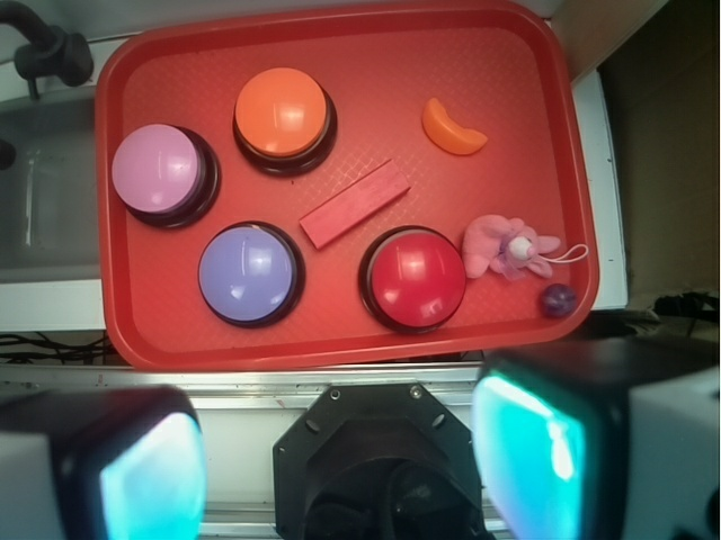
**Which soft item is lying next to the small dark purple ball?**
A pink plush toy with a white loop is lying next to the purple ball.

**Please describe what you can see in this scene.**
A red tray holds several colourful dome buttons along with a few small items, including a block, a crescent-shaped piece and a plush toy. A grey sink with a dark tap is on the left, and dark gripper parts with a bright cyan glow are at the bottom.

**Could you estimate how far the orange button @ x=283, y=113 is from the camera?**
The depth is 10.9 inches.

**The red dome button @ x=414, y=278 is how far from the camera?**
Approximately 10.6 inches.

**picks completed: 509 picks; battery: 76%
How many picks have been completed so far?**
So far, 509 picks have been completed.

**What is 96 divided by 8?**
96 divided by 8 is 12.

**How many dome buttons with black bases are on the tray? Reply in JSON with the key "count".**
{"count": 4}

